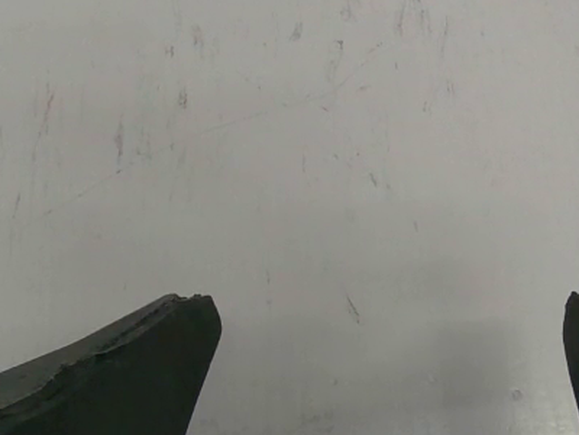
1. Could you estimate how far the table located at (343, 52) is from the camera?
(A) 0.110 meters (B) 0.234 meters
B
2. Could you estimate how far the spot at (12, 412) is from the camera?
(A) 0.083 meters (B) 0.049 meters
A
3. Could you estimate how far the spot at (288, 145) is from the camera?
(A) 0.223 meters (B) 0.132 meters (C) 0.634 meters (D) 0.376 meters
A
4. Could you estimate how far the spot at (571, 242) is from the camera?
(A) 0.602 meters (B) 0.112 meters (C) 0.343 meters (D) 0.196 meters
D
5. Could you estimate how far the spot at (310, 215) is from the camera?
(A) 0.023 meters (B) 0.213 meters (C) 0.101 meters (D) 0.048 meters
B
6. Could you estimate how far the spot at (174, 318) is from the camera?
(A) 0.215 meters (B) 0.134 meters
B
